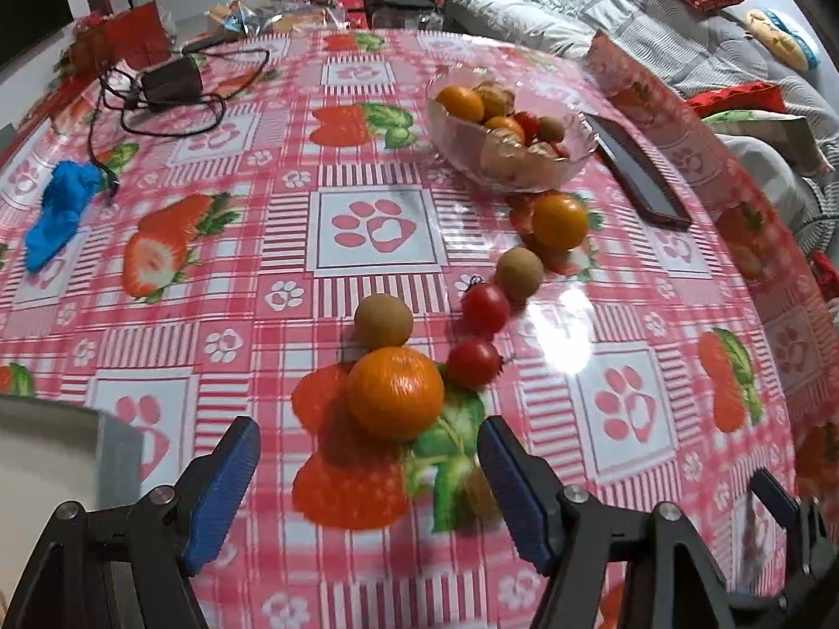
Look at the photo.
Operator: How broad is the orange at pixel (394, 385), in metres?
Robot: 0.037
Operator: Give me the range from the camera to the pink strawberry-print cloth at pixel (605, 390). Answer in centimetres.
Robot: 15.5
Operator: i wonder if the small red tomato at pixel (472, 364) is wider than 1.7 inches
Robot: Nope
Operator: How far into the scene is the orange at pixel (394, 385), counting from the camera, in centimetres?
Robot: 12.6
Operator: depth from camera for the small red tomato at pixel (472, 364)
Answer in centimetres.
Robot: 14.6
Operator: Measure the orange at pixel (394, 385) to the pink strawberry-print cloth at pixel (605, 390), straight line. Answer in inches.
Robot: 4.6
